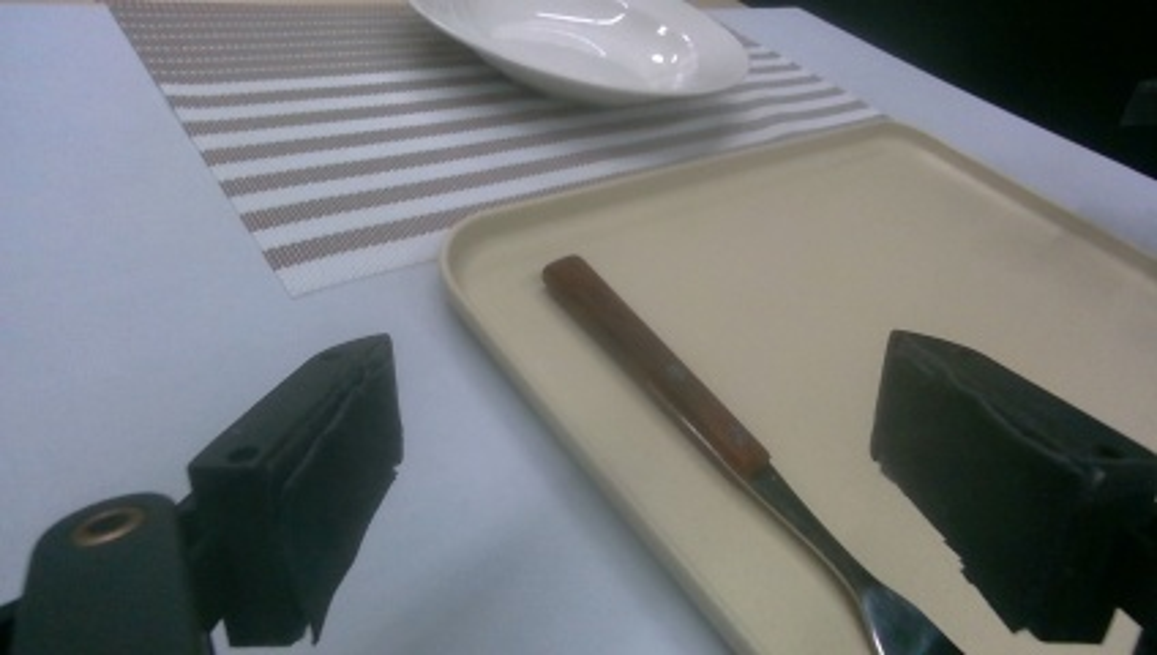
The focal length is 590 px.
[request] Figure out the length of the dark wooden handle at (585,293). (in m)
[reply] 0.100 m.
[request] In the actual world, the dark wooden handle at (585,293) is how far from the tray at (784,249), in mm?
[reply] About 119 mm.
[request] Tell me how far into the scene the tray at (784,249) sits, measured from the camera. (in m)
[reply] Roughly 0.277 m.
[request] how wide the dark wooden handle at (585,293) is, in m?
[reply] Somewhere near 0.015 m.
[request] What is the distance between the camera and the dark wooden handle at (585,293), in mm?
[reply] 208 mm or so.
